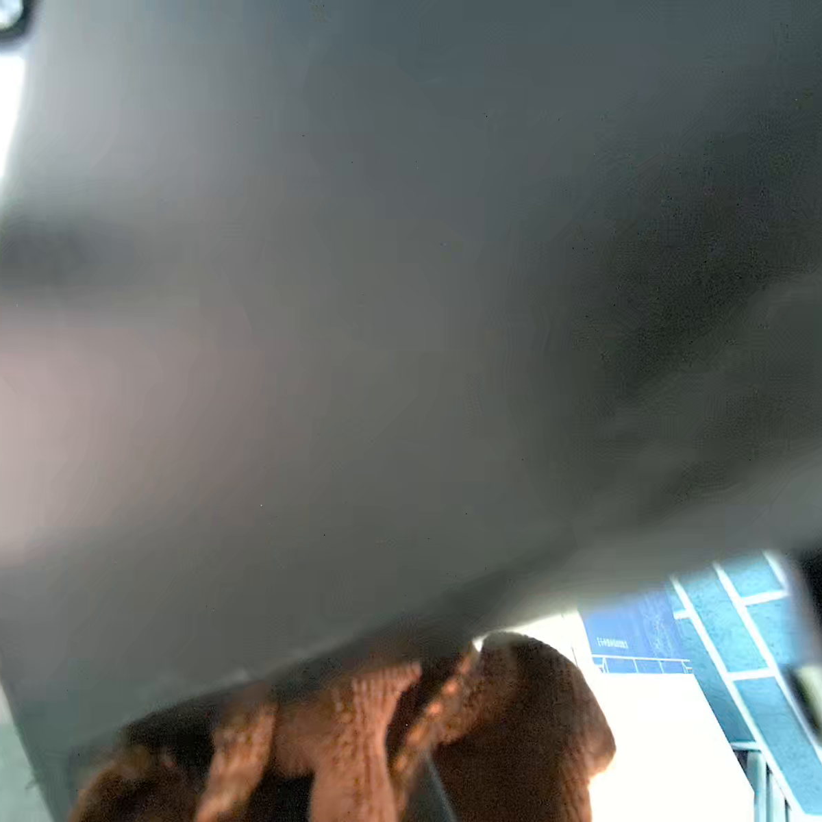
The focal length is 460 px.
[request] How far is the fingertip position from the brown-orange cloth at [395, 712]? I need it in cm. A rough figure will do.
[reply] 3
